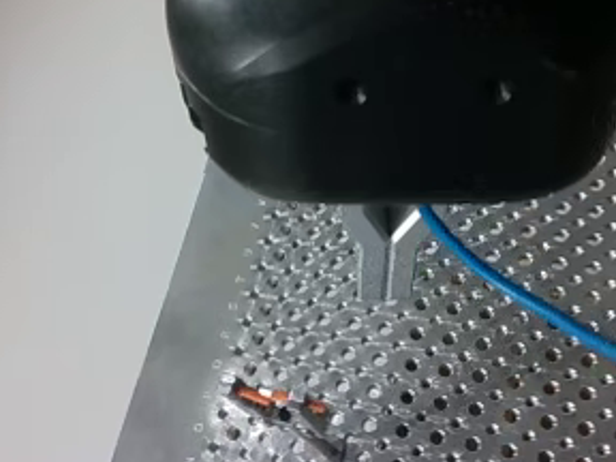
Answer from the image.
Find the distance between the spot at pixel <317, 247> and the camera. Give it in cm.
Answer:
The depth is 44.0 centimeters.
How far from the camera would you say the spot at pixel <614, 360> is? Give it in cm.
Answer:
It's 37.2 centimeters away.
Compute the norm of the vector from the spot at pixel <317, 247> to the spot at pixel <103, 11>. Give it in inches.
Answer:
Straight line: 12.3 inches.
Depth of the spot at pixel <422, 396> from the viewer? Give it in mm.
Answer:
That's 383 millimeters.
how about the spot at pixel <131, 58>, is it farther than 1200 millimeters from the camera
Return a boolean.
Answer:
False
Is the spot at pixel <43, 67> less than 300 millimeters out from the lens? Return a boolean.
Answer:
False
